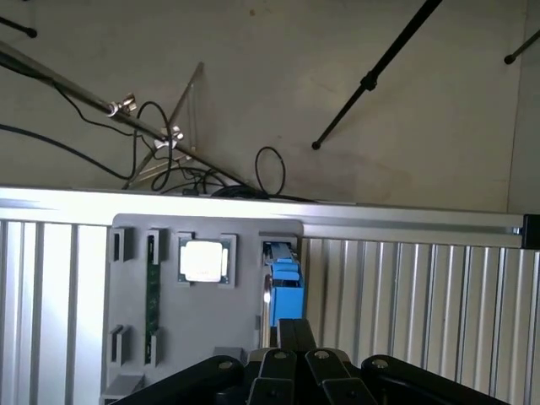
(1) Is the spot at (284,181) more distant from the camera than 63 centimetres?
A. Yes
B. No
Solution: A
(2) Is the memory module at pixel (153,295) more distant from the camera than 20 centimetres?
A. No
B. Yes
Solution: B
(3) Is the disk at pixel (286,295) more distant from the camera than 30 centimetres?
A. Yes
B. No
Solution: B
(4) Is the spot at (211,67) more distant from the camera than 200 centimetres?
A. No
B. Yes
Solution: A
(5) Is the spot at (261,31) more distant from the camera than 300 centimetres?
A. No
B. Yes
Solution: A
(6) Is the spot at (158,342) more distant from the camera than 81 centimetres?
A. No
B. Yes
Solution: A
